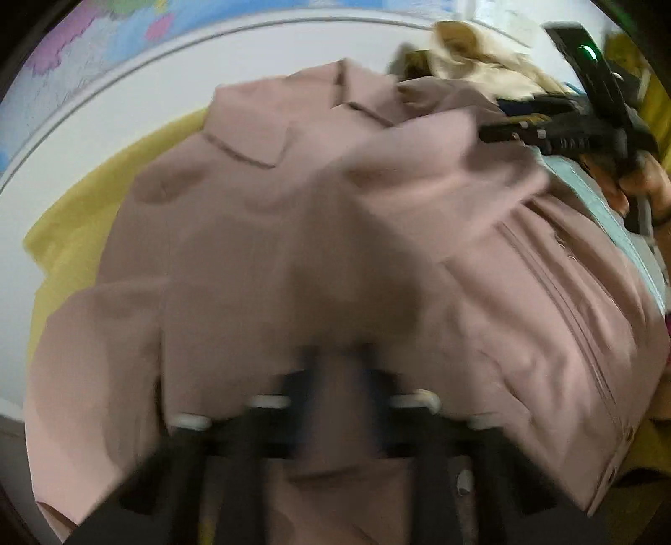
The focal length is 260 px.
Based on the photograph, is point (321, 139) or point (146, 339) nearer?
point (146, 339)

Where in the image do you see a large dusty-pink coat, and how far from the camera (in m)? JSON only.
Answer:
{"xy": [318, 218], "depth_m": 0.153}

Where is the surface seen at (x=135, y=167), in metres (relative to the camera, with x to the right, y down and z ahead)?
(-0.229, -0.133, 0.208)

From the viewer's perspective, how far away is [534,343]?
0.112 m

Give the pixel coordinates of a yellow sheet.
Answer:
(71, 234)

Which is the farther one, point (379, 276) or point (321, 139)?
point (321, 139)

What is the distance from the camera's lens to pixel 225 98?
21.8 centimetres

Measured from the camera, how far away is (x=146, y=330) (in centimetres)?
12.7

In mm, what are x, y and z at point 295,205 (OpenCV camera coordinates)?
(-26, -52, 165)

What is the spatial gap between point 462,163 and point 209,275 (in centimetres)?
20.5

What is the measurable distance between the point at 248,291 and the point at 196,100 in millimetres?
248

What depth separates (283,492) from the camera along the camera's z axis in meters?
0.085

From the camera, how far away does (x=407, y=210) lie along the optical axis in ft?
0.529

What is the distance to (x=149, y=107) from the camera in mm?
179

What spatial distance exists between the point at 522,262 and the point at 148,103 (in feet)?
1.250

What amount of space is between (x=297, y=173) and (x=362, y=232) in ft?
0.262

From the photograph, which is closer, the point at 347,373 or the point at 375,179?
the point at 347,373

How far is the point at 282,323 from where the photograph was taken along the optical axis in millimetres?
126

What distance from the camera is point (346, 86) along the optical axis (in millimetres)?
239
